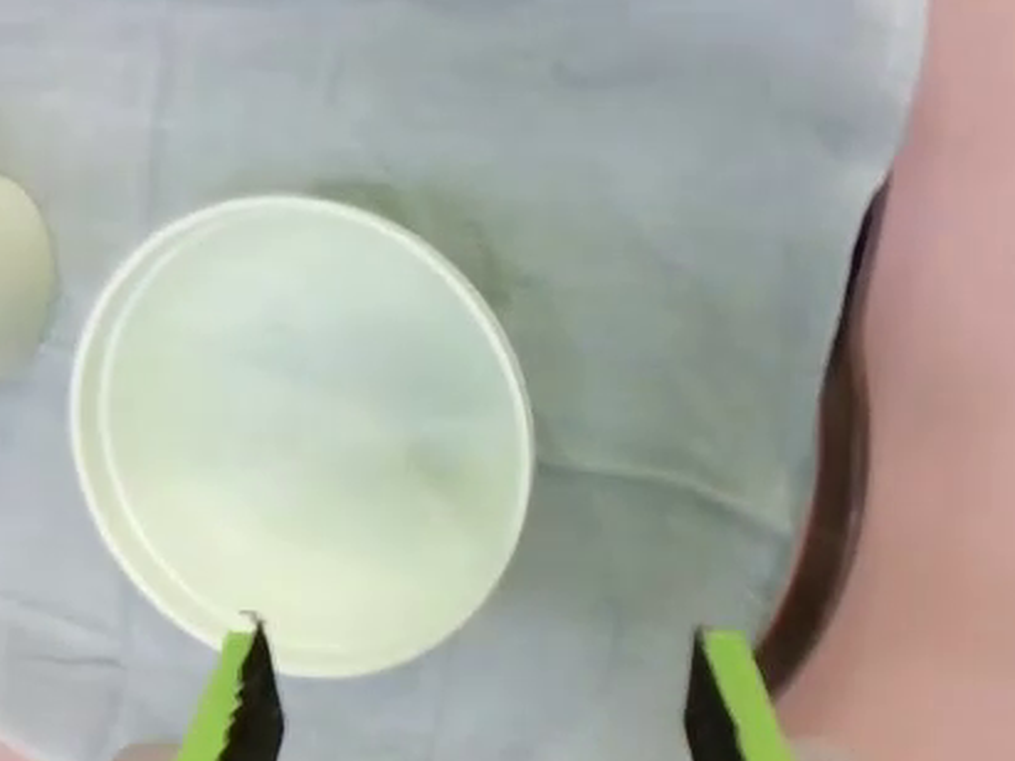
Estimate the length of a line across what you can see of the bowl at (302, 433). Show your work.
Real span ≈ 11.2 cm
Edge pixels: (301, 198), (301, 675)
Span in the image = 675 - 198 = 477 px
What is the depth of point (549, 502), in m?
0.240
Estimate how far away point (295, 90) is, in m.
0.231
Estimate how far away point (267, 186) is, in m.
0.239
